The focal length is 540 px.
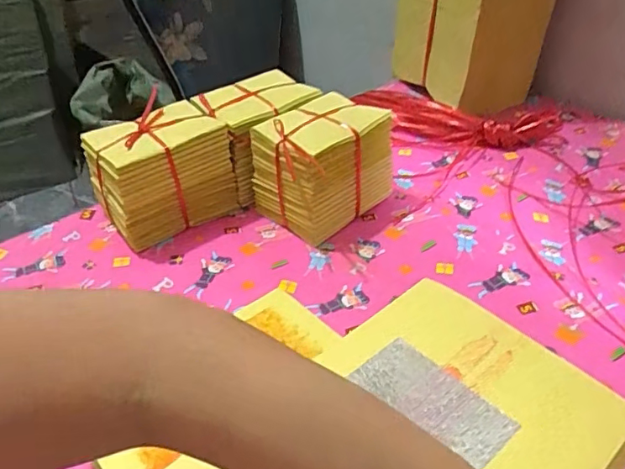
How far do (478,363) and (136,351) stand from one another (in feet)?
0.74

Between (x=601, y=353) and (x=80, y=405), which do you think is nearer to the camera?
(x=80, y=405)

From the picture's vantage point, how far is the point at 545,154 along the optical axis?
85.6cm

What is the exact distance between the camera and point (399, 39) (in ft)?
3.62

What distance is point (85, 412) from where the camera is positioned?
17.6cm

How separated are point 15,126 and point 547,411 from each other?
212.3 centimetres

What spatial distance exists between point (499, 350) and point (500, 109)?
0.74 metres

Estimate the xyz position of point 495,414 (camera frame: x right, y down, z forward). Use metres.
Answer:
(0.104, 0.103, 0.308)

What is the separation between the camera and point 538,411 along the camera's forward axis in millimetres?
308

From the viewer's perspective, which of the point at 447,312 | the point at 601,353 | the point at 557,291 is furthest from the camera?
the point at 557,291

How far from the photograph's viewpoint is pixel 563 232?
716mm

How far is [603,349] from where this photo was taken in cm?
56.4

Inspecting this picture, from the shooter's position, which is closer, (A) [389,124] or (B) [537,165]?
(A) [389,124]

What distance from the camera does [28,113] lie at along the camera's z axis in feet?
6.36

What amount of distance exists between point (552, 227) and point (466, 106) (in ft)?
1.03

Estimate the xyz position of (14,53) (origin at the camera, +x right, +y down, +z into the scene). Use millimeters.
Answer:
(-1035, -629, 1879)

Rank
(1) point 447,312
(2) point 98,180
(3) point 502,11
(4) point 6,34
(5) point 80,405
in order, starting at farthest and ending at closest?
1. (4) point 6,34
2. (3) point 502,11
3. (2) point 98,180
4. (1) point 447,312
5. (5) point 80,405

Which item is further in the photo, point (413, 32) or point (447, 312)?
point (413, 32)

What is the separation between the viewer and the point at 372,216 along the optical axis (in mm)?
757

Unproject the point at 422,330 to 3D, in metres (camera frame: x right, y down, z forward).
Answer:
(0.072, 0.063, 0.356)

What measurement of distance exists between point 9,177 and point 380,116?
1.93 meters

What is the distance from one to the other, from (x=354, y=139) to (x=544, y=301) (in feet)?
0.97

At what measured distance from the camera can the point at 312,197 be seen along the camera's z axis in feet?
2.19
